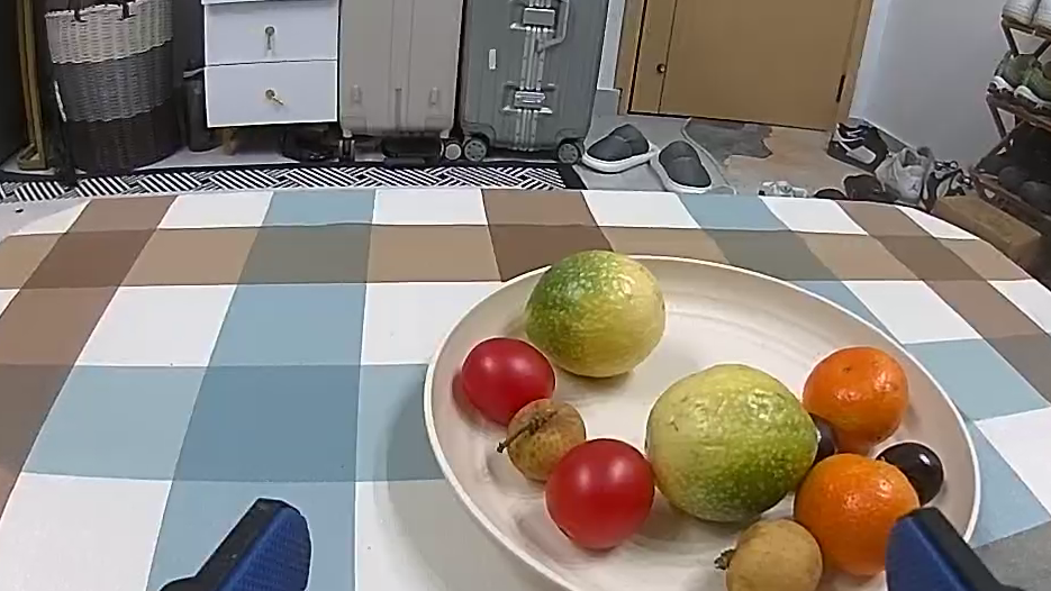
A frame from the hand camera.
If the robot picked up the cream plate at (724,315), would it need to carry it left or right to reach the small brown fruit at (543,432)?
left
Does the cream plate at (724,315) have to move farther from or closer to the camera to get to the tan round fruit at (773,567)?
closer
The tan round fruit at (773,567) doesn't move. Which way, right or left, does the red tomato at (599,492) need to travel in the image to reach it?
right
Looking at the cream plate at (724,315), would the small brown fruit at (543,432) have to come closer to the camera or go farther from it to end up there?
farther
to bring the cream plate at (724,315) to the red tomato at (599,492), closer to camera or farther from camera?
closer
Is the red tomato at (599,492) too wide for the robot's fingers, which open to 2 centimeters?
yes
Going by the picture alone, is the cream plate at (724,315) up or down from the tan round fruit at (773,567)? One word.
up
